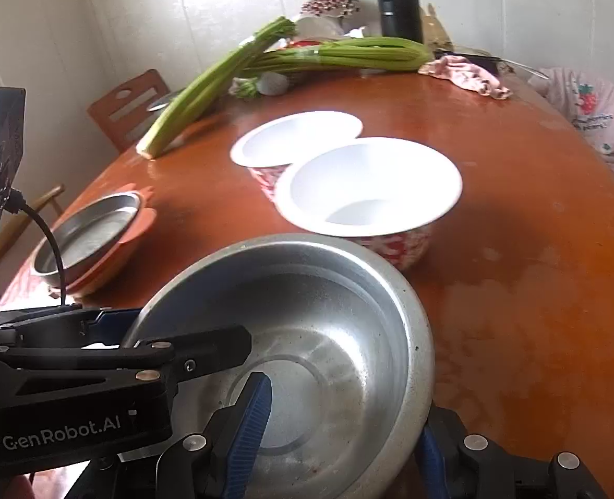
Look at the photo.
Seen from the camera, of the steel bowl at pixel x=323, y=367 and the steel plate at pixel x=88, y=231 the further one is the steel plate.
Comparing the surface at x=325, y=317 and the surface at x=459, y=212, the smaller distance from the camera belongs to the surface at x=325, y=317.
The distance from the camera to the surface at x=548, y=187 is 23.4 cm.
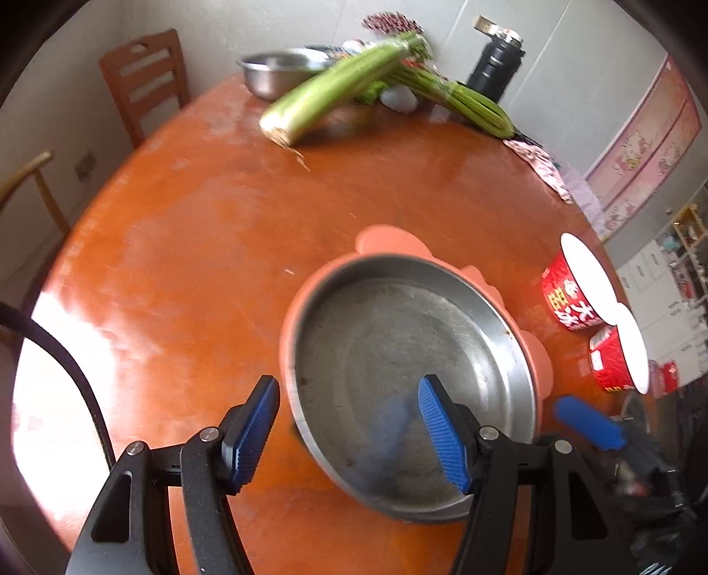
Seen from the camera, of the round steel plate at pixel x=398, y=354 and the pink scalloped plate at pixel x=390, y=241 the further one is the pink scalloped plate.
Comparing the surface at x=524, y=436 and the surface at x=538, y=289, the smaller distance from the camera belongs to the surface at x=524, y=436.
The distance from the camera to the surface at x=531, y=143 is 48.3 cm.
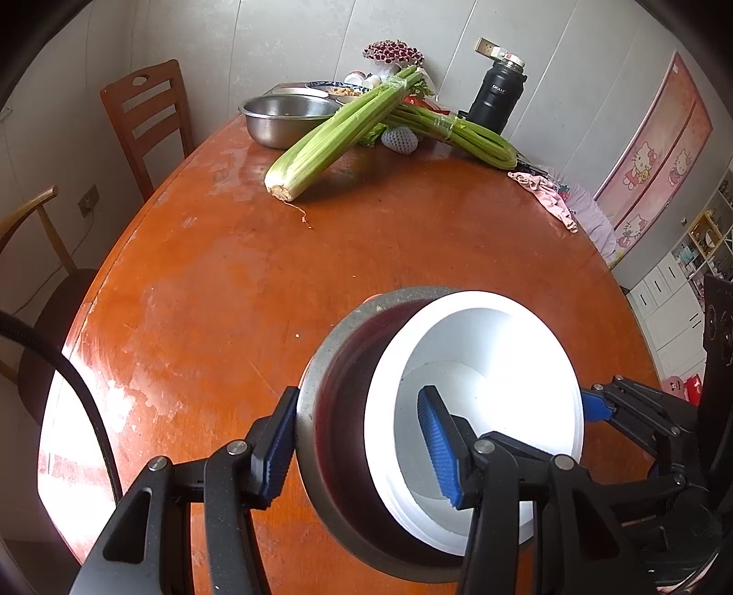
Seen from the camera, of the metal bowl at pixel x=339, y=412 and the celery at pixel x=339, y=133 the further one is the celery.
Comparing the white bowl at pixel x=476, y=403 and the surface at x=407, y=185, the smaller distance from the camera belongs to the white bowl at pixel x=476, y=403.
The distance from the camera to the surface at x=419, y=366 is 14.2 cm.
